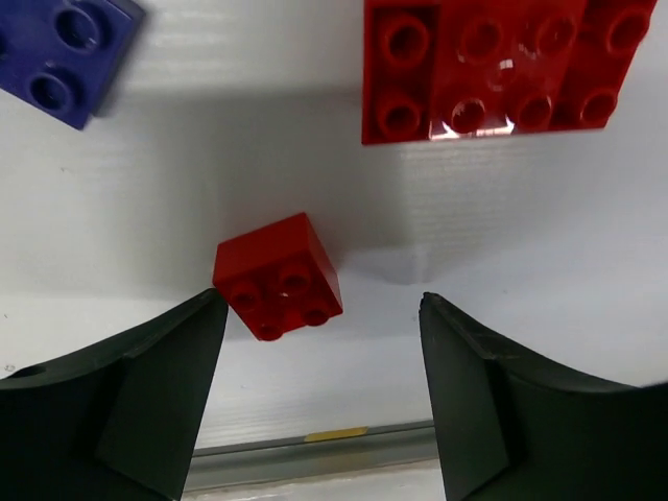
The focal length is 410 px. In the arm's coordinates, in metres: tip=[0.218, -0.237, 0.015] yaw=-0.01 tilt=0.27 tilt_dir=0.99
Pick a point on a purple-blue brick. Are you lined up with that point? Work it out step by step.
Purple-blue brick: pixel (64, 47)
Where the gripper would land: (317, 300)
Offset right in the image ≈ -0.053 m
Offset up in the image ≈ 0.086 m
Image right, in the arm's axes = (cos(yaw), sin(yaw)) = (cos(-0.01), sin(-0.01)) = (1.000, -0.010)
Image up, in the arm's axes = (-sin(yaw), cos(yaw)) = (0.010, 1.000)
Move = offset right · image right + offset up · image up = -0.053 · (1.000, -0.010) + 0.086 · (0.010, 1.000) = (-0.052, 0.087) m
Goal = tip + move = (0.218, -0.237) + (-0.052, 0.087) = (0.166, -0.150) m
Length of the move = √((-0.052)² + 0.087²) = 0.101 m
Lined up (within 0.02 m)? 0.101 ≥ 0.02, so no
